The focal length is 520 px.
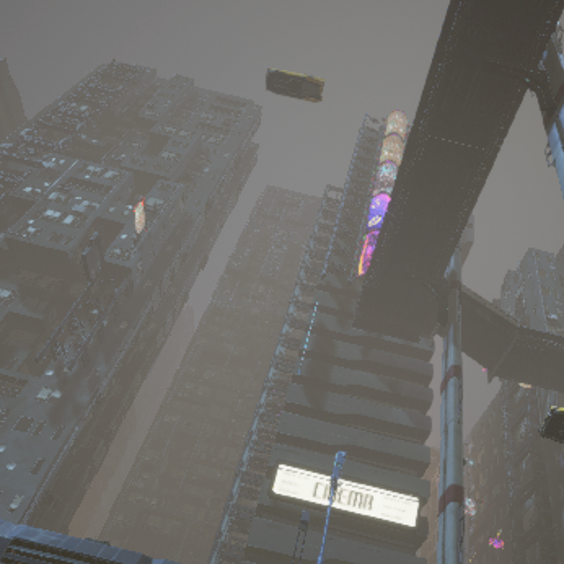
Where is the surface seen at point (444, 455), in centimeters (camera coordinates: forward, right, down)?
(2951, 977, 1044)

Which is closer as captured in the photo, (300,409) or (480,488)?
(300,409)

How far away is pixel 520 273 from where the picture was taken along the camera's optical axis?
59781 mm

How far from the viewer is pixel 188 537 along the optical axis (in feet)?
188

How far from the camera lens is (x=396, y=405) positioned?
43001 millimetres

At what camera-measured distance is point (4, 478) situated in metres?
35.9

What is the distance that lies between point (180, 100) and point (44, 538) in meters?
70.5

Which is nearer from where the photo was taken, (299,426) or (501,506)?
(299,426)

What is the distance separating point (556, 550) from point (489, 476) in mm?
17397

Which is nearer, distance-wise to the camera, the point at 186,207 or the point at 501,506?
the point at 501,506

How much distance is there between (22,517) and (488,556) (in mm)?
40932

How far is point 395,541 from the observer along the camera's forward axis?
33.8 meters

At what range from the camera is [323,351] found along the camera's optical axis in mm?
45076

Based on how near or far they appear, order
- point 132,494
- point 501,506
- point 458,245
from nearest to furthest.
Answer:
point 458,245 < point 501,506 < point 132,494

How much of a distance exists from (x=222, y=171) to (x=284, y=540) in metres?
49.3

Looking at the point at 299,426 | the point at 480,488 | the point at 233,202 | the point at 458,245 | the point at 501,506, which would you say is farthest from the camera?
the point at 233,202

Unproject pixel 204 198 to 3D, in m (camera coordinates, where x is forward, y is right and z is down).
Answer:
(65.21, -8.98, -9.33)

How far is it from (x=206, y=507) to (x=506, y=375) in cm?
3876

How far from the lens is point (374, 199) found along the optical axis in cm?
6544

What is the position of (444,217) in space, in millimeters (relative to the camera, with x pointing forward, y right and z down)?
(38476, 11789, -4373)

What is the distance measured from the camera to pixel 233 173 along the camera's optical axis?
81.9m

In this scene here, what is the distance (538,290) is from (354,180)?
26.1 m

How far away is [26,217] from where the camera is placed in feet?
175
